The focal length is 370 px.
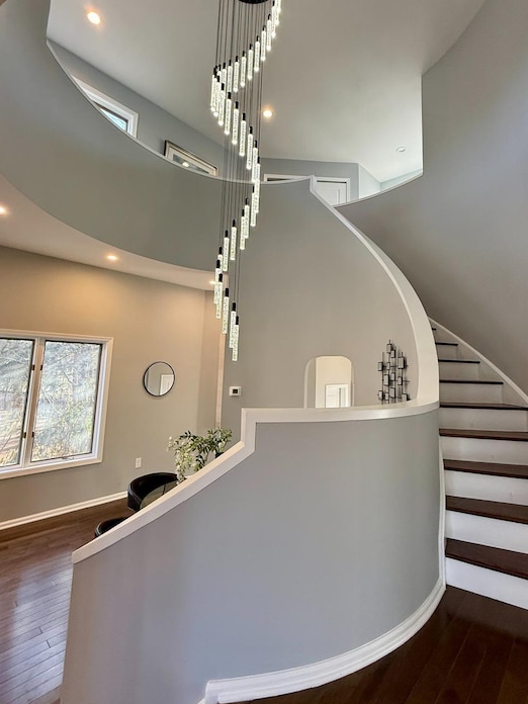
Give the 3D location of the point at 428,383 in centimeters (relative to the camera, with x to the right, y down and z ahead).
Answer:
(124, 23, 273)

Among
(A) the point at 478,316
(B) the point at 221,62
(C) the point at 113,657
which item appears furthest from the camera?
(B) the point at 221,62

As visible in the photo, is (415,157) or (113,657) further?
(415,157)

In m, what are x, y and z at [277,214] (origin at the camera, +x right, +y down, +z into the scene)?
(0.19, -1.87, 4.80)

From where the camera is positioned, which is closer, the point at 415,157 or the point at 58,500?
the point at 58,500

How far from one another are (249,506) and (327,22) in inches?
184

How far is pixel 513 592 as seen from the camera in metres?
2.37

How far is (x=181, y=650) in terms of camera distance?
1.75 m

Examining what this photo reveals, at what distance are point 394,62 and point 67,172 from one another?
12.6 feet

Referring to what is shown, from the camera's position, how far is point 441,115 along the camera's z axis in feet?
11.4

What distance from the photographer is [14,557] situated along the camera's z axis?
365 centimetres

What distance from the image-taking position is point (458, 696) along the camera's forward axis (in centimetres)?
180

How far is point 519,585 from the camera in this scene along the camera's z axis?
92.5 inches

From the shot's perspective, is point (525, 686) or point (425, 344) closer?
point (525, 686)

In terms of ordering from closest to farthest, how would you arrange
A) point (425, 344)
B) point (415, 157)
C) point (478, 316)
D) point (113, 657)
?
point (113, 657) < point (425, 344) < point (478, 316) < point (415, 157)

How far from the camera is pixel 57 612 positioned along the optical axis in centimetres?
292

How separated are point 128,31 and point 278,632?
5587mm

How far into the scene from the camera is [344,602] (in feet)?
6.45

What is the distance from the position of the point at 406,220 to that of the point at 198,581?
404 cm

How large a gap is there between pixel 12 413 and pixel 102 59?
14.4 ft

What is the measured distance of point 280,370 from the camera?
487cm

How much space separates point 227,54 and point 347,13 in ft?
4.75

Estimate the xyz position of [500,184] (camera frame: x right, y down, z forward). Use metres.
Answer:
(1.83, -1.30, 2.67)
